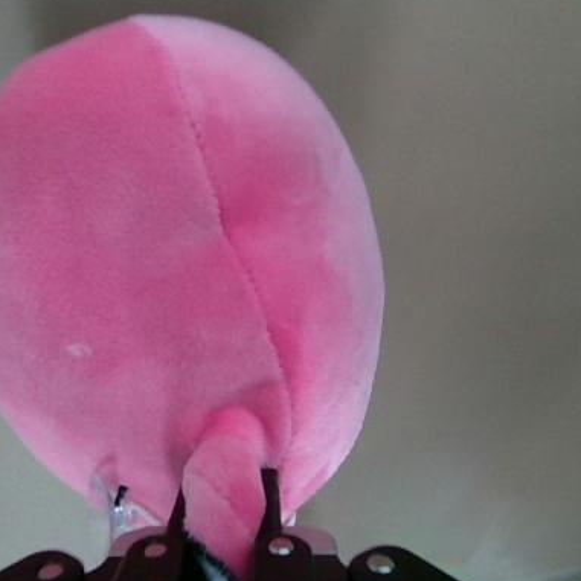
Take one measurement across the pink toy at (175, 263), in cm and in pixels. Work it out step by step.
Physical span ~ 14.3 cm
Opposite edges: (59, 476), (285, 64)
Span in the image = sqrt((285 - 59)**2 + (476 - 64)**2) = 470 px
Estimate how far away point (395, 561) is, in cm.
10.8
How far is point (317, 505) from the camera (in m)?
0.625
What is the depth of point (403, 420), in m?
0.570
